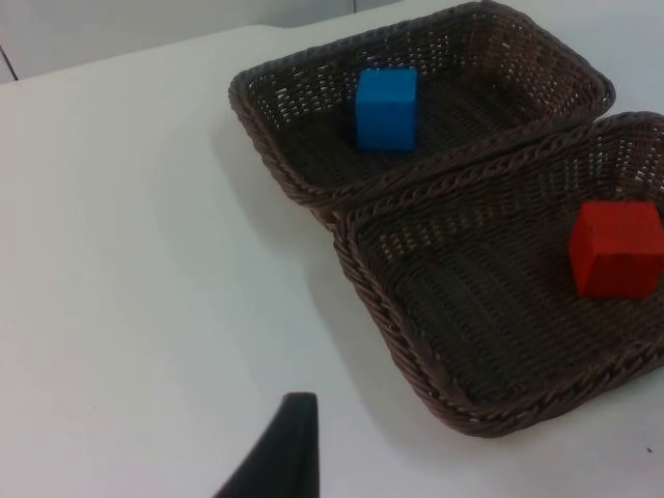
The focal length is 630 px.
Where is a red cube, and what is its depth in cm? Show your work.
Location: (617, 248)
Endpoints: (616, 201), (616, 298)
Apparent span = 298 - 201 = 97 px
Actual span: about 6.9 cm
Depth = focal length * actual span / apparent span = 630 * 6.9 / 97 = 44.8 cm
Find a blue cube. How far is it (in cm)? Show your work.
Location: (386, 109)
Endpoints: (386, 68), (386, 150)
Apparent span = 150 - 68 = 82 px
Actual span: about 7.0 cm
Depth = focal length * actual span / apparent span = 630 * 7.0 / 82 = 53.8 cm
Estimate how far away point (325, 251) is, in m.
0.518
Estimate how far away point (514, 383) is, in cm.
42.3
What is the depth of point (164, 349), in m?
0.466
